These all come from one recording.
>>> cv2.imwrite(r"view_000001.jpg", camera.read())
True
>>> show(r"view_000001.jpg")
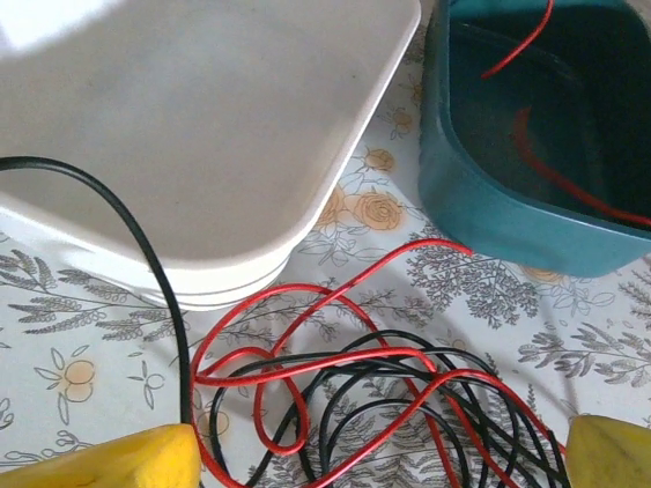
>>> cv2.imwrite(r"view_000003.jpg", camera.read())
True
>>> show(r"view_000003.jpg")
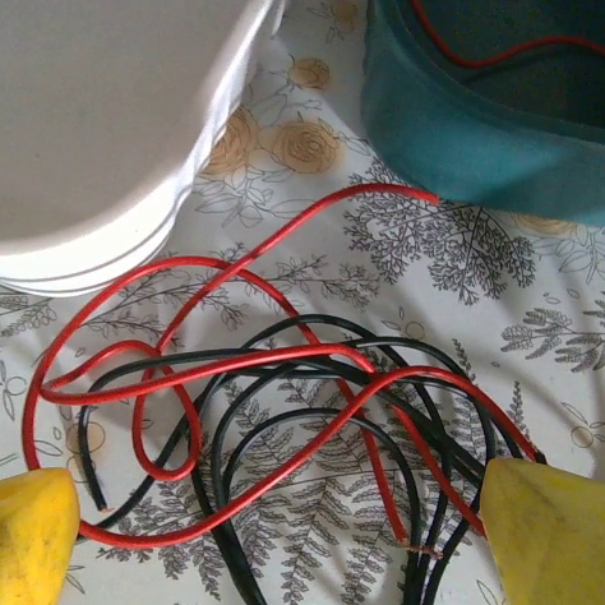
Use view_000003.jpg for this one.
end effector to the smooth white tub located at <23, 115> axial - 0.144 meters
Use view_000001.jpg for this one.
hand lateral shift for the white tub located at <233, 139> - Left: 0.083 meters
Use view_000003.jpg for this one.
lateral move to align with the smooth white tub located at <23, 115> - Left: 0.102 meters
